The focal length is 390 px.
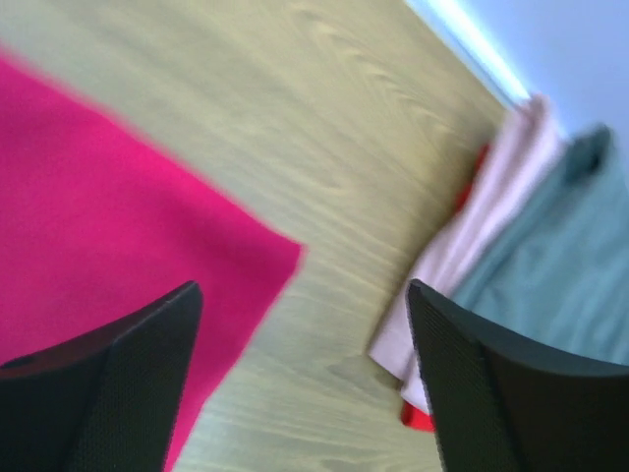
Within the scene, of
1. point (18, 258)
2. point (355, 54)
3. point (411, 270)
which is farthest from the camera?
point (411, 270)

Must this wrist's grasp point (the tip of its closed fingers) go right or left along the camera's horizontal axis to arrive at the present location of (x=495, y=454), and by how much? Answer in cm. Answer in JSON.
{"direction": "right", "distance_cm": 4.2}

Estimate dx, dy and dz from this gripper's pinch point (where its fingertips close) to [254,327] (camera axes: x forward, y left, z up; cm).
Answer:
(7.3, 3.0, -3.2)

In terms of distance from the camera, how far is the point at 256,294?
0.726 ft

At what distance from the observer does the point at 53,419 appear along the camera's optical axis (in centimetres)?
6.7

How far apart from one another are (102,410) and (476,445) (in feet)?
0.272

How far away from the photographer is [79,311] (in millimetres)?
177

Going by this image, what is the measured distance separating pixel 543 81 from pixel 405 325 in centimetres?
23.2

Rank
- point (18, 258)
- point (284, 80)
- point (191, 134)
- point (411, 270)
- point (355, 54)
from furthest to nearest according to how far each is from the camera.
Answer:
point (411, 270) → point (355, 54) → point (284, 80) → point (191, 134) → point (18, 258)

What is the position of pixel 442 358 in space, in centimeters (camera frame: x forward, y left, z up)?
(10.9, -3.5, -3.4)

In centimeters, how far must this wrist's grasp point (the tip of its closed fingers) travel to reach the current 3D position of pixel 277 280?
8.0

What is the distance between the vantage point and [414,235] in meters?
0.276

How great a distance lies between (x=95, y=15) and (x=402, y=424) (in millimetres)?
310

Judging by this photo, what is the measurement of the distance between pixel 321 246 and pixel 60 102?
0.152 metres

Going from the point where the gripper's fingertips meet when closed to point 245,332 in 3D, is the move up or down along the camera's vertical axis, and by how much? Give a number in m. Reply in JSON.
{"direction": "down", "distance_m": 0.034}

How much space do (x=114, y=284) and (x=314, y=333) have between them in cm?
11.8

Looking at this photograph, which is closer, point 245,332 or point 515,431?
point 515,431

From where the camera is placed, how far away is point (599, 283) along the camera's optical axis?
10.94 inches

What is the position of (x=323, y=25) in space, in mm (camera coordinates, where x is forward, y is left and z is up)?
(232, -4, 129)

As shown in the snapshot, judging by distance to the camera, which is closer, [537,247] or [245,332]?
[245,332]

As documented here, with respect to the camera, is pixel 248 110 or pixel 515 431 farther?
pixel 248 110

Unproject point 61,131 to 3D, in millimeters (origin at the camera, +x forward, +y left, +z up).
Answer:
(171, 115, 48)

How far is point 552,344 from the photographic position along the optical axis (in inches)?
10.39

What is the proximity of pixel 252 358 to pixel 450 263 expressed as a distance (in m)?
0.138

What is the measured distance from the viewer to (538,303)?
0.849 ft

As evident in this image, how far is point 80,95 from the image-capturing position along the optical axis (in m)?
0.175

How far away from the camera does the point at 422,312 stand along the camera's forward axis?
0.429 ft
